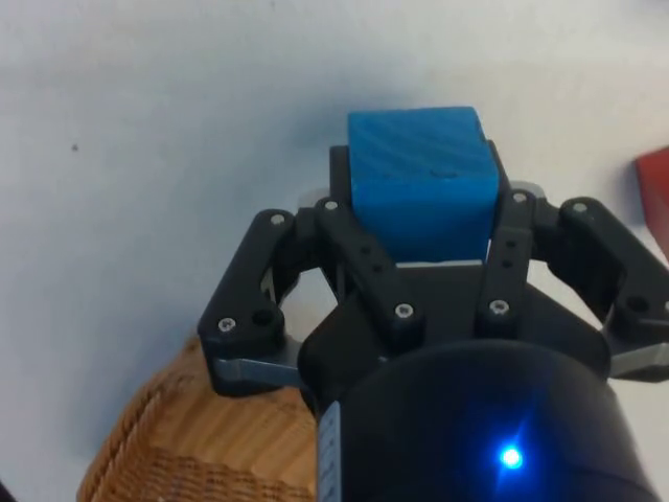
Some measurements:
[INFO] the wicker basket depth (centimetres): 46.3
